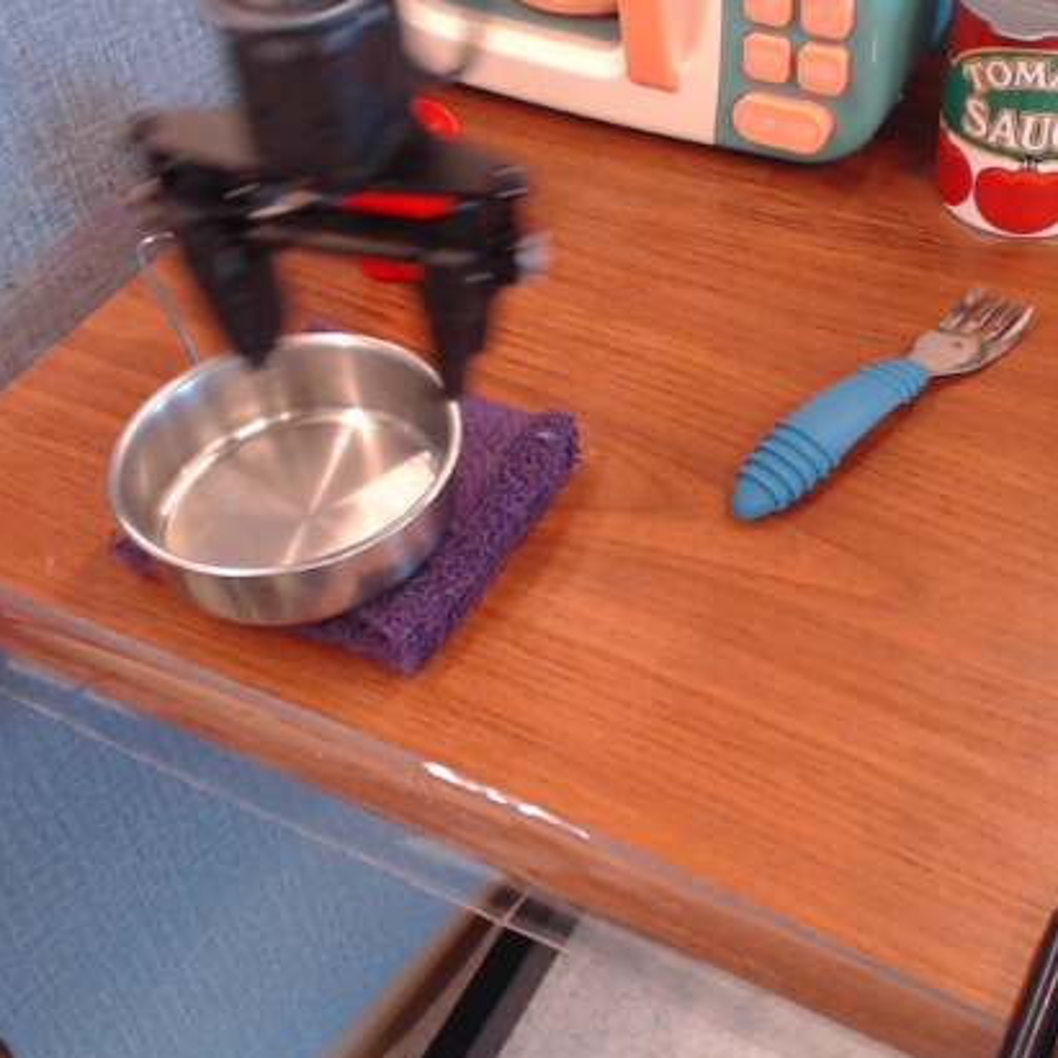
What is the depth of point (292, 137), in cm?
36.5
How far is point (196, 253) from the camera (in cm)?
39.2
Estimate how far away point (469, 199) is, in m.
0.382
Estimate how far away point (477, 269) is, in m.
0.381
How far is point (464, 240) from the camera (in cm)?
37.6
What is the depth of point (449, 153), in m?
0.377
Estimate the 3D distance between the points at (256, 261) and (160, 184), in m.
0.031
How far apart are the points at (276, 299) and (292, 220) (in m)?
0.040
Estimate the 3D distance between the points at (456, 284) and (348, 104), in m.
0.049
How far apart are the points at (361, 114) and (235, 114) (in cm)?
4.7
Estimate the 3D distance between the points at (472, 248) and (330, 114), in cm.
4.4
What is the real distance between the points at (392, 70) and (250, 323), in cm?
8.0
